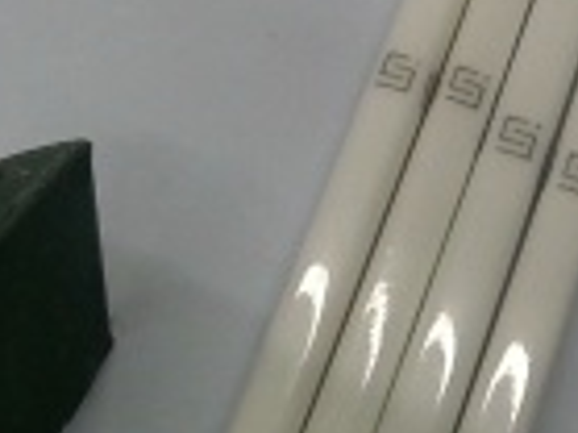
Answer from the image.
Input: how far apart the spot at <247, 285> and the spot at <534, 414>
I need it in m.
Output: 0.04 m
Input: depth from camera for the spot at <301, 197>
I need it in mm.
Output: 109 mm
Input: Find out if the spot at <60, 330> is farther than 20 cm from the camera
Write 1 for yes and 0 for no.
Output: 0
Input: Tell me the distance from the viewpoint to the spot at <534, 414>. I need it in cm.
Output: 9 cm
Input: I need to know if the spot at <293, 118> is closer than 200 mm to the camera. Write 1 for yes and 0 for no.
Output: 1
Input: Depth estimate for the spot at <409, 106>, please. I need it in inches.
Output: 4 in
